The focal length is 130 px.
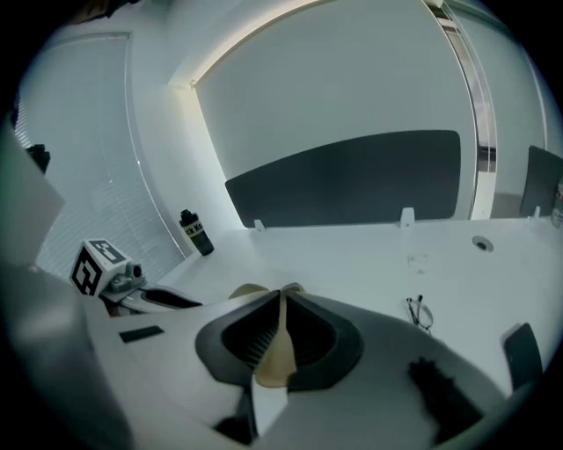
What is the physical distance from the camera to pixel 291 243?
42.4 centimetres

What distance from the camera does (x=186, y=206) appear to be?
614 mm

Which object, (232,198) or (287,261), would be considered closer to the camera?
(287,261)

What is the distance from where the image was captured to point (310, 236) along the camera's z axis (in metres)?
0.423

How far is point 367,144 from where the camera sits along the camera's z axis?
261 mm

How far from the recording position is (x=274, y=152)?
559 mm

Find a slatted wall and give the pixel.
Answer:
(89, 175)

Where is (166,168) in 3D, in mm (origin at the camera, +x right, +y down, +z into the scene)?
(-591, -290, 514)

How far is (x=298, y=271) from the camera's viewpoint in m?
0.314

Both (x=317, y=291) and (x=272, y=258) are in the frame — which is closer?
(x=317, y=291)

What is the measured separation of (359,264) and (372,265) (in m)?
0.029

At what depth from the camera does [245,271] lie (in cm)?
37.3

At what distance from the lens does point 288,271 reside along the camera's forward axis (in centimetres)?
32.7

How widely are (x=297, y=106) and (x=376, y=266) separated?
1.980 ft

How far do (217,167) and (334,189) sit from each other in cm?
71.6

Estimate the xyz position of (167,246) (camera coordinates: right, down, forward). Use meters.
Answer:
(-0.582, 0.107, 0.540)

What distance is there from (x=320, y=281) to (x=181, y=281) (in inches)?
19.59

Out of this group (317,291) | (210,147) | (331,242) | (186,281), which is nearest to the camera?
(317,291)
